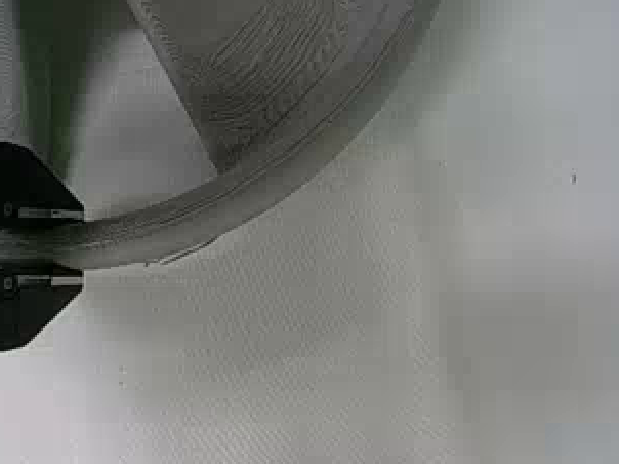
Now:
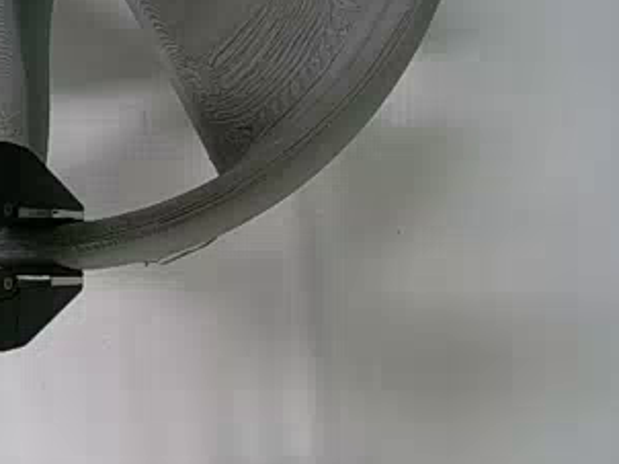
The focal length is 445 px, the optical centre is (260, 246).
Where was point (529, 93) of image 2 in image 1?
out of view
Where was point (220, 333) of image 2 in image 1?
[298, 359]
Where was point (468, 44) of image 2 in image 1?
out of view
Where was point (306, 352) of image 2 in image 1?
[439, 381]
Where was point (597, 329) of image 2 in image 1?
out of view
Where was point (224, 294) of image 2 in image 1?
[300, 298]
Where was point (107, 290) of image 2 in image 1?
[123, 304]
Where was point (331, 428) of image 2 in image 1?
out of view
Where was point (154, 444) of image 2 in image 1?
out of view
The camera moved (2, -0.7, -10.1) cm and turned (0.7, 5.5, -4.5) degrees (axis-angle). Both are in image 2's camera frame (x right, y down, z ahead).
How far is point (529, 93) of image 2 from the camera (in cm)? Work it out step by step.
Same point in image 1: out of view, so can't triangulate
Depth by eye ≈ 29.0 cm
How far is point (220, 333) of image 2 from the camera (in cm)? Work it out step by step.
Same point in image 1: (298, 359)
Lens distortion: small
Corrected for the turn = (298, 359) rotated by (-0.7, -5.5, 4.5) degrees = (246, 365)
Shift in y = 365 - 333 = 32 px
Pixels from centre = 365 - 246 = 119 px
Depth = (focal length * move down - pixels from centre * move ahead) / shift = (445 * (-0.7) - 119 * (-10.1)) / 32 = (-311.5 - (-1201.9)) / 32 = 890.4 / 32 = 27.8 cm
